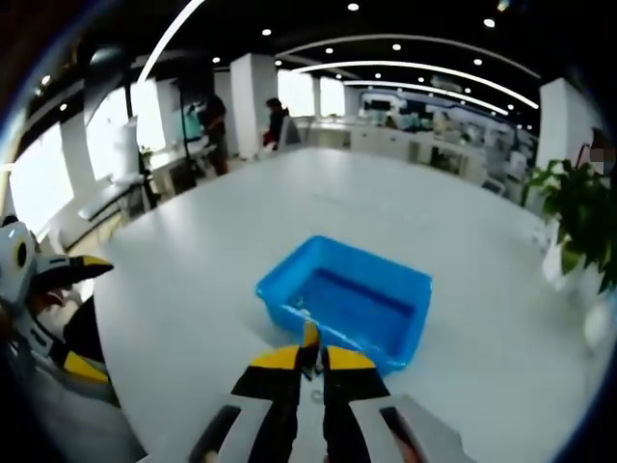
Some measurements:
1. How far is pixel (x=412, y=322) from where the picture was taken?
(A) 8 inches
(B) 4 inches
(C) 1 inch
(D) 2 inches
A
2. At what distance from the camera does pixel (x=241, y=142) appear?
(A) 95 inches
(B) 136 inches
B
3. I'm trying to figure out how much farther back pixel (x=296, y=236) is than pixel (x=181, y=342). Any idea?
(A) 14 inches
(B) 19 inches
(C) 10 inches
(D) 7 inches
D
